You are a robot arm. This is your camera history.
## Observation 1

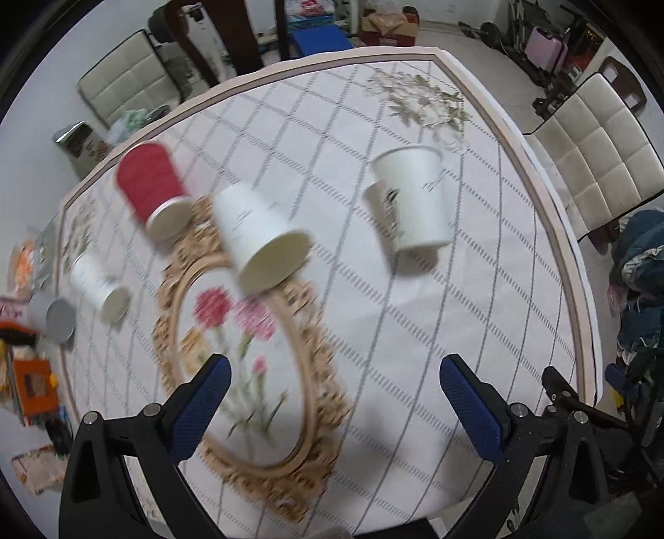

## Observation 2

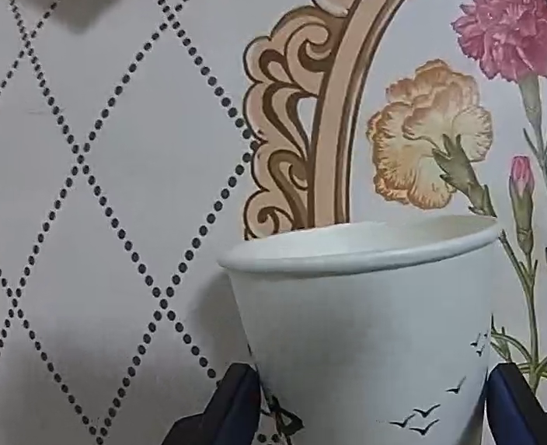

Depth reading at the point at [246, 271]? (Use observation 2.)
10.0 centimetres.
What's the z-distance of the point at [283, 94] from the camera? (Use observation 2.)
16.4 centimetres.
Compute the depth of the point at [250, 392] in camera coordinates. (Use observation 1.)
23.5 centimetres.
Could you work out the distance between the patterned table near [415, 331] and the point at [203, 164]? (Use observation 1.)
33.2 centimetres.
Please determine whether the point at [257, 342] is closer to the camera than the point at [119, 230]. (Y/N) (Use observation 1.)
Y.
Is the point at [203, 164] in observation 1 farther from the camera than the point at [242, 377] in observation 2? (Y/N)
Y.
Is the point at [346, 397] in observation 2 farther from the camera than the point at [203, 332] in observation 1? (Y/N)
N.
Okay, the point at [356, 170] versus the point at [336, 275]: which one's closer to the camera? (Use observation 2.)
The point at [336, 275].
